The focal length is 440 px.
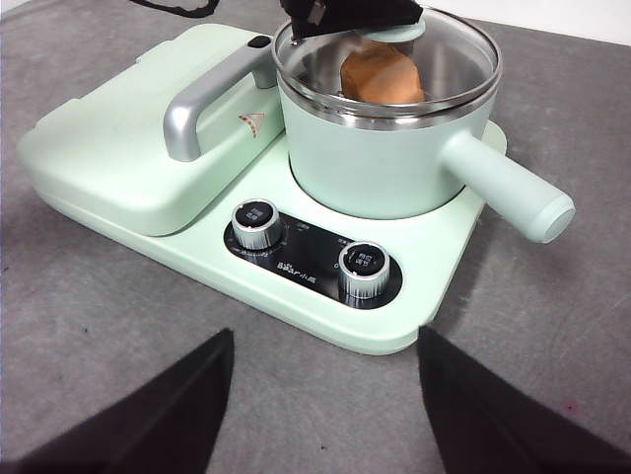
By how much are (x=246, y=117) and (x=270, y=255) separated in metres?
0.126

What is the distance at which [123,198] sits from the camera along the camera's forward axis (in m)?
0.311

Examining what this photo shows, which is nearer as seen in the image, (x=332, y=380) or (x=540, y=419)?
(x=540, y=419)

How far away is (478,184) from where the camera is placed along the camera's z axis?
0.271 m

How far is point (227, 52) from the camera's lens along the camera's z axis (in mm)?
431

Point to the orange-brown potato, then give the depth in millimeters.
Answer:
(380, 74), 309 millimeters

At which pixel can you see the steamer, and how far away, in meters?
[380,163], 0.289 meters

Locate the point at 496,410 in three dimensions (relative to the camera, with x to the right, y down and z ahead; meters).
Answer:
(0.031, 0.031, 0.079)

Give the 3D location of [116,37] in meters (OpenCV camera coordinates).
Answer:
(-0.298, -0.287, 0.645)

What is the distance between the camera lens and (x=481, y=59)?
1.043 ft

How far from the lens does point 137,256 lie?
0.382 meters

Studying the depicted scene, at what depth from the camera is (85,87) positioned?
56.0cm

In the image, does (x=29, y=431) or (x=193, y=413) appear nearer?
(x=193, y=413)

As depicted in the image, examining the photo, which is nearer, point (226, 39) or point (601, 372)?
point (601, 372)

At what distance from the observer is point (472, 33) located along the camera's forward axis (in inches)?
12.89

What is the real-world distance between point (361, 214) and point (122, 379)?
205mm

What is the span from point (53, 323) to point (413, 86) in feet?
1.049

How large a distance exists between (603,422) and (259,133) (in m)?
0.319

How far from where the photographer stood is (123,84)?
40.1cm
